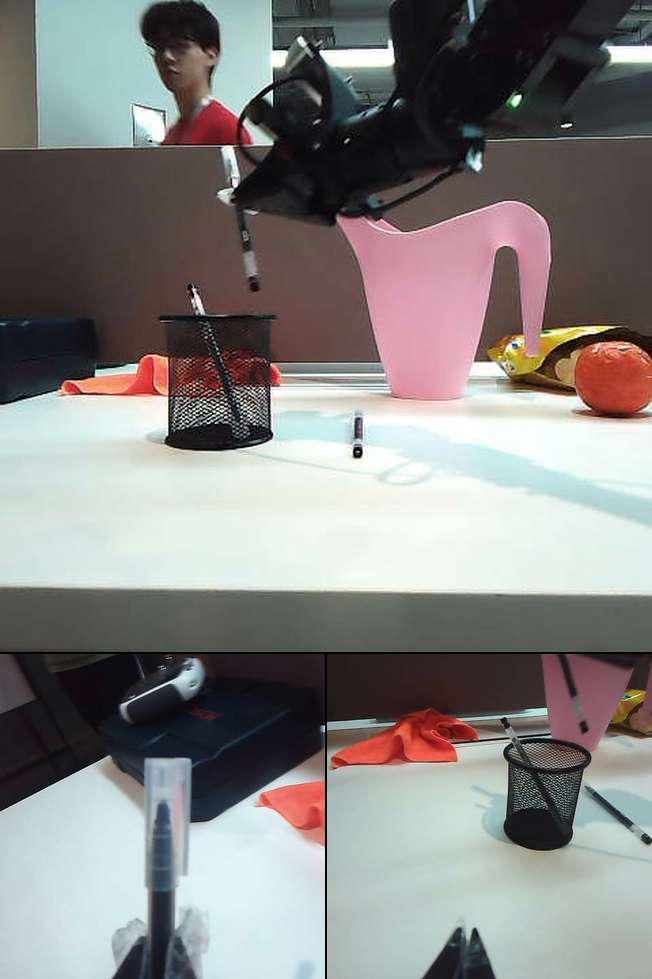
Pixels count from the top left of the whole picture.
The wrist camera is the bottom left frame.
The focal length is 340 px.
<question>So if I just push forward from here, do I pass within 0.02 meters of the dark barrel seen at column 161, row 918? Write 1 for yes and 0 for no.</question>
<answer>1</answer>
